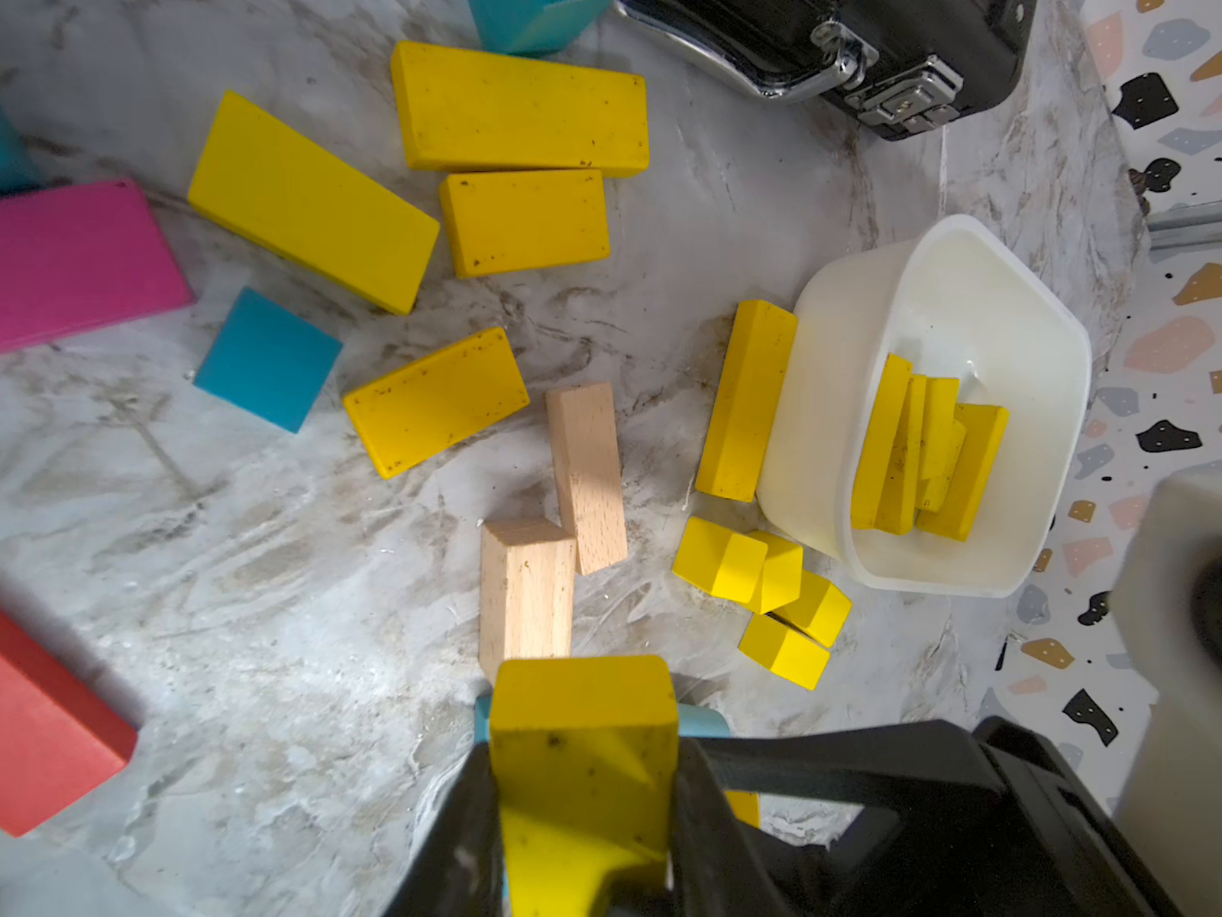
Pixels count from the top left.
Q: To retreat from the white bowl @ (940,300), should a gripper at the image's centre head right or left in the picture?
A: Left.
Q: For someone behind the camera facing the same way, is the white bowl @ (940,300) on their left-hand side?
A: No.
